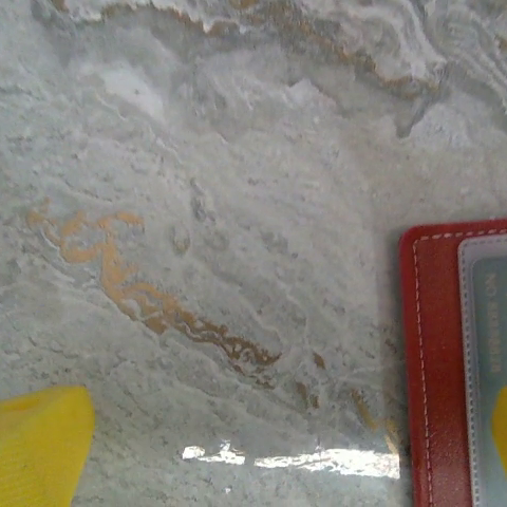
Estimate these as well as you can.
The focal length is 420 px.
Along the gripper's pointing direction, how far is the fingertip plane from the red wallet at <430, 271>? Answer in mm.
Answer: Approximately 25 mm.
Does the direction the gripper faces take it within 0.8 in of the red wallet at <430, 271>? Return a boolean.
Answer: False
